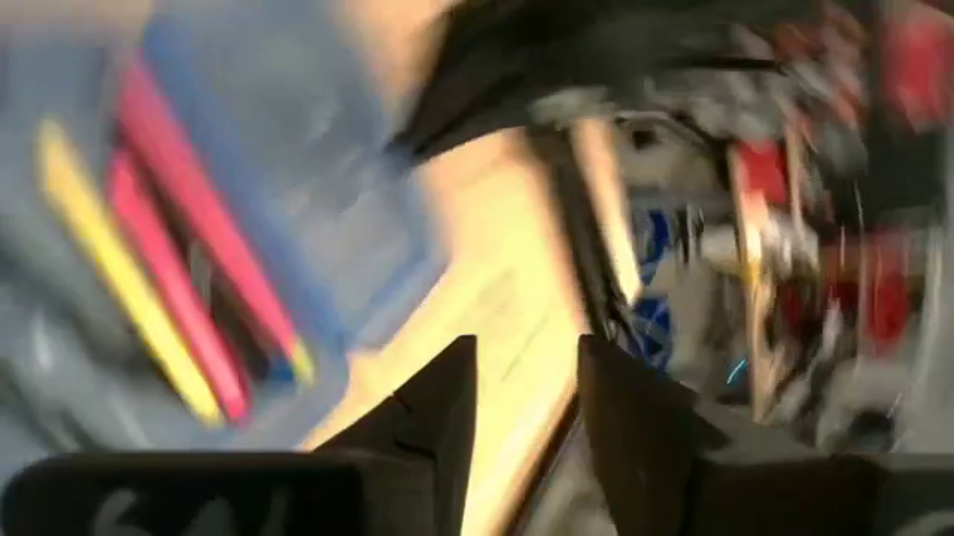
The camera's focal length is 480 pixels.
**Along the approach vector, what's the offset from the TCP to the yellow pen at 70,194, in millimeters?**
84 millimetres

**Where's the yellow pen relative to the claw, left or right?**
left

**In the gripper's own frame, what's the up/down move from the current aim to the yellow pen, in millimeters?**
19 millimetres up

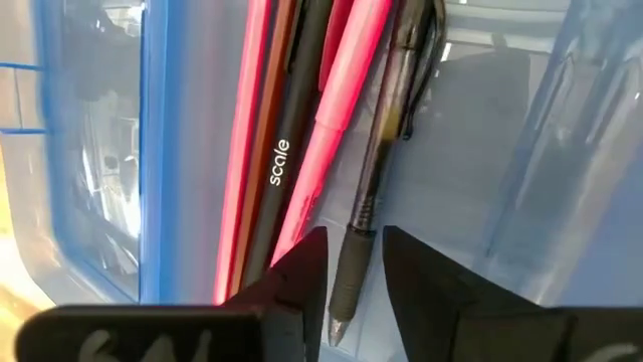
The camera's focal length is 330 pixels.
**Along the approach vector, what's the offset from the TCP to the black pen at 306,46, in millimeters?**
13 millimetres

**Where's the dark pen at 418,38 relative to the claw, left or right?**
right

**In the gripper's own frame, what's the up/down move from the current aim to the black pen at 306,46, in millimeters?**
60 millimetres up

